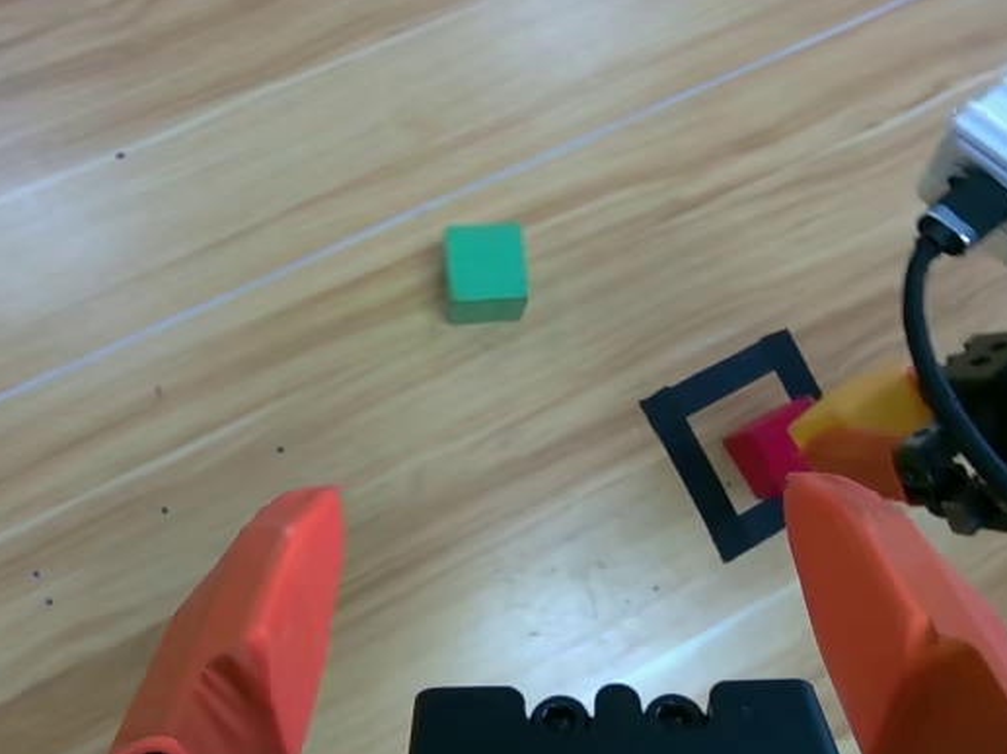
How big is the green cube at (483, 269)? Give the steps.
Actual span ~ 5.2 cm
Endpoints: (481, 225), (487, 322)
Apparent span = sqrt((487 - 481)**2 + (322 - 225)**2) = 97 px
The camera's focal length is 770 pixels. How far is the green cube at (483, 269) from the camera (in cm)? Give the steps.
Distance = focal length * actual span / apparent span = 770 * 5.2 / 97 = 41.3 cm
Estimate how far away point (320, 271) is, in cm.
42.3
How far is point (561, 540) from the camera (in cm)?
42.2
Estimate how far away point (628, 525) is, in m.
0.43
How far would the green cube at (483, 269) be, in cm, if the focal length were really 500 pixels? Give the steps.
Distance = focal length * actual span / apparent span = 500 * 5.2 / 97 = 26.8 cm
